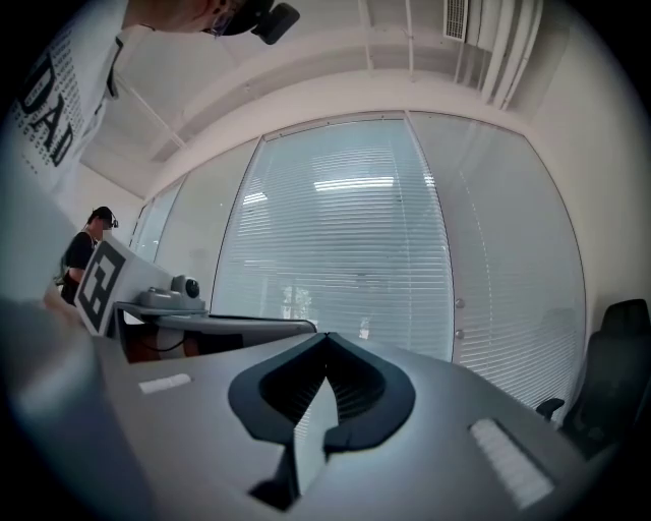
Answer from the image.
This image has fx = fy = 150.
<question>What distance is the blinds seen at x=346, y=254 from the camera at?</question>
<answer>roughly 64.3 centimeters</answer>
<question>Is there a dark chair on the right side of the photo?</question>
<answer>Yes, there is a dark chair on the right.</answer>
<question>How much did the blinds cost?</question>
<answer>I can't tell the price of the blinds from the photo.</answer>
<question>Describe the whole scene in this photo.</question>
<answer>This is a wide, fisheye view of an office-like room with a grey work surface and a black gripper in the foreground. Behind it is a glass wall with closed blinds, and a dark chair stands at the right. One person leans in close at the upper left, and another person in dark clothes is farther back on the left.</answer>
